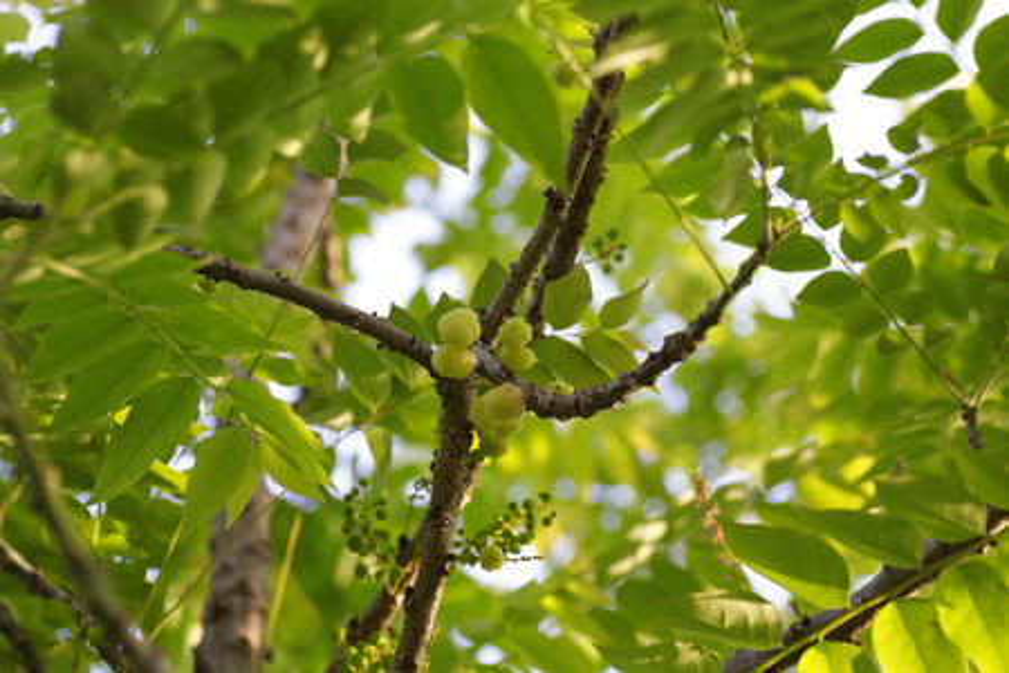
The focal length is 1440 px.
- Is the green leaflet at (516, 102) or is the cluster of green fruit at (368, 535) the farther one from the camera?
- The farther one is the cluster of green fruit.
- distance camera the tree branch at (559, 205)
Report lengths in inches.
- I'd say 21.6 in.
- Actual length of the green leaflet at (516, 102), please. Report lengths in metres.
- Somewhere around 0.059 m.
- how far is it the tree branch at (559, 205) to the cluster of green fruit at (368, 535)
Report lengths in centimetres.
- roughly 18.4 cm
